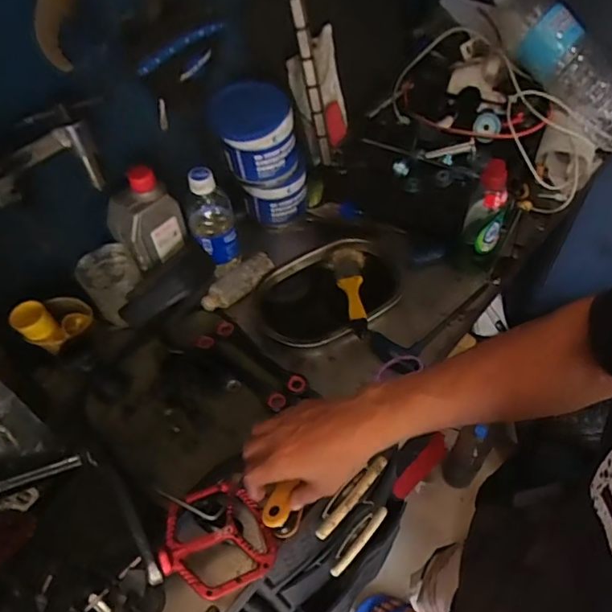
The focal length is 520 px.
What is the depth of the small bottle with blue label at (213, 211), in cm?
68.9
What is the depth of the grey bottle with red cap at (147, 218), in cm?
65.8
